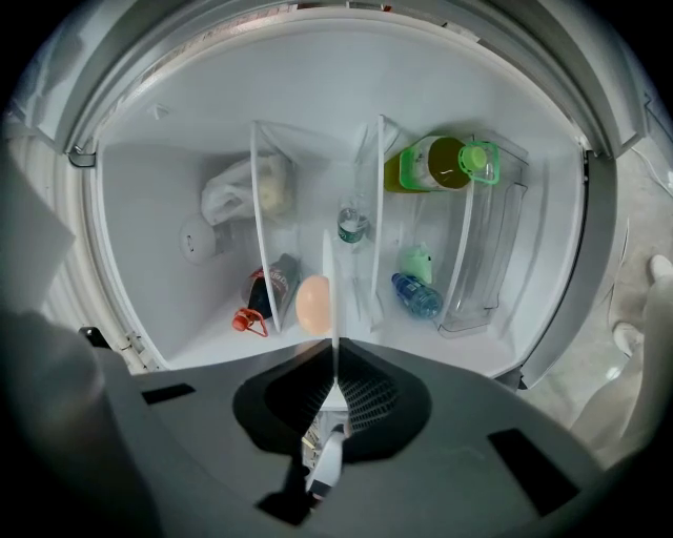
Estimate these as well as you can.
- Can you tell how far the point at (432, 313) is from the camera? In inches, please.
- about 12 inches
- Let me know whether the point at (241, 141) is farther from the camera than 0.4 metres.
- no
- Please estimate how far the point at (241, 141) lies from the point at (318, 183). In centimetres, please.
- about 27 centimetres
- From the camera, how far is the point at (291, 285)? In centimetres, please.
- about 46 centimetres
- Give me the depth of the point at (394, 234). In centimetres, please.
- about 52 centimetres
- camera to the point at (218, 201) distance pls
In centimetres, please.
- about 30 centimetres
